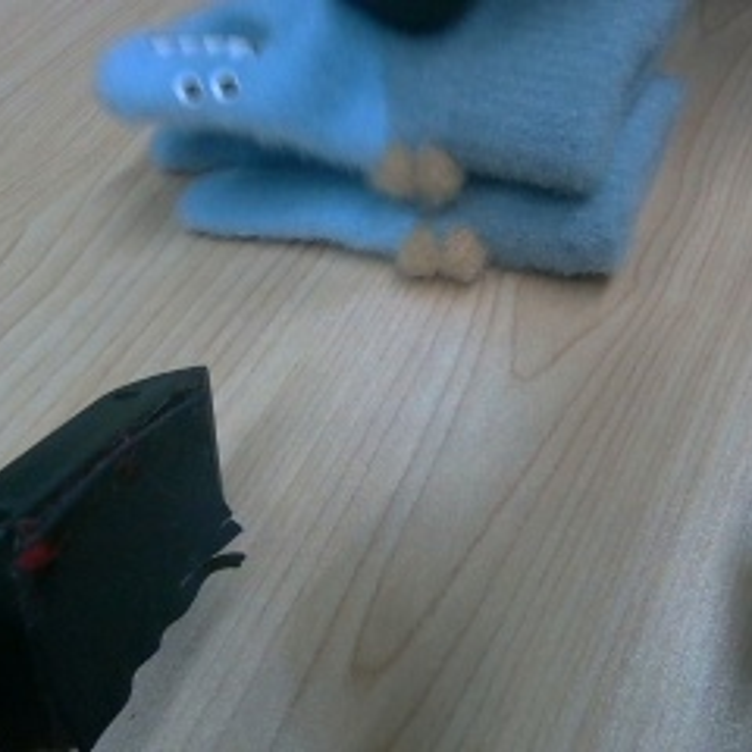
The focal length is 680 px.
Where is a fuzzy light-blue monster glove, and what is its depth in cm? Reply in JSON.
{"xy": [493, 101], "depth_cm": 13.0}
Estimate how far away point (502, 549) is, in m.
0.112
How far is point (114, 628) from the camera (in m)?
0.065
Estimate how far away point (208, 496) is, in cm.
8.0
